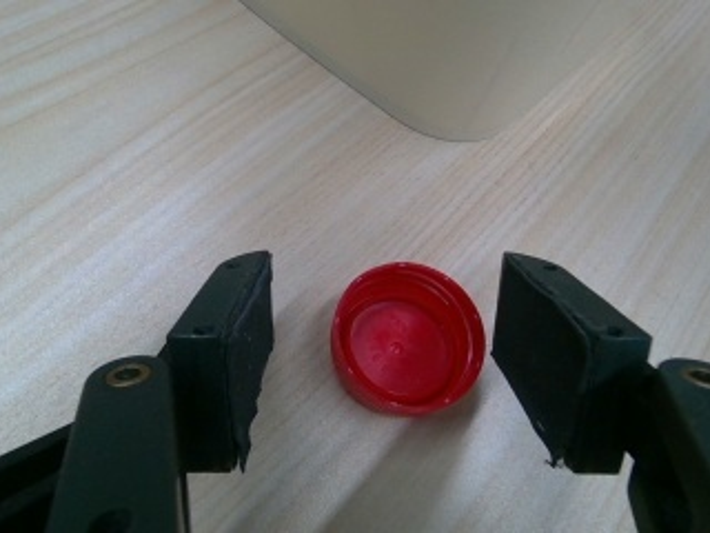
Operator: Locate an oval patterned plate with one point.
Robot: This image doesn't seem to have an oval patterned plate in it.
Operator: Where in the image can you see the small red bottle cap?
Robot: <409, 354>
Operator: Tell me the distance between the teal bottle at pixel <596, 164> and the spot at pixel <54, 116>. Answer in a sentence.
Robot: There isn't a teal bottle in this view.
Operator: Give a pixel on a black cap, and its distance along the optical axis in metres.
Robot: No black cap in view, so I can't say.
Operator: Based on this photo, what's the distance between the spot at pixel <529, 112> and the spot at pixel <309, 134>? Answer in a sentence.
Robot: Measured in 3D, the distance from the spot at pixel <529, 112> to the spot at pixel <309, 134> is 0.073 m.
